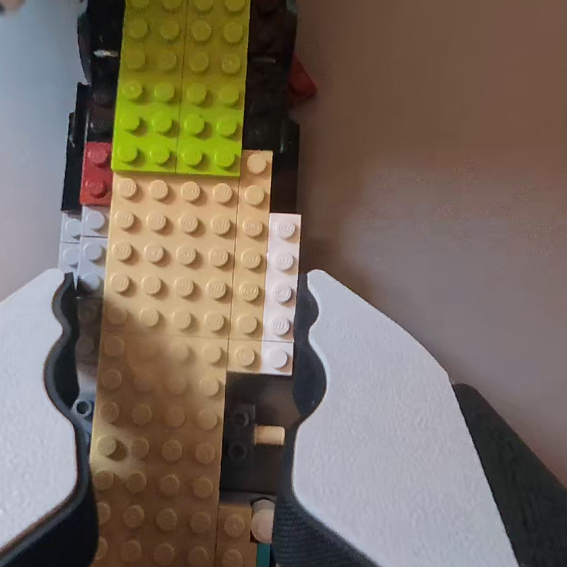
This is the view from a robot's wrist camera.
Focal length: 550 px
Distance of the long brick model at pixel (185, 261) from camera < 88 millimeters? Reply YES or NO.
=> NO
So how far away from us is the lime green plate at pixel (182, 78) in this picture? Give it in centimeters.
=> 13.9 centimeters
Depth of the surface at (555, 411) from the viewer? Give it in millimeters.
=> 163 millimeters
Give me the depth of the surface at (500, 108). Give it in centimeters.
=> 17.4 centimeters
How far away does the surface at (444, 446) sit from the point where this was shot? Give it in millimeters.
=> 84 millimeters
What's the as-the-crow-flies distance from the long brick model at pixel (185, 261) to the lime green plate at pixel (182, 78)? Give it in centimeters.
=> 4.7 centimeters
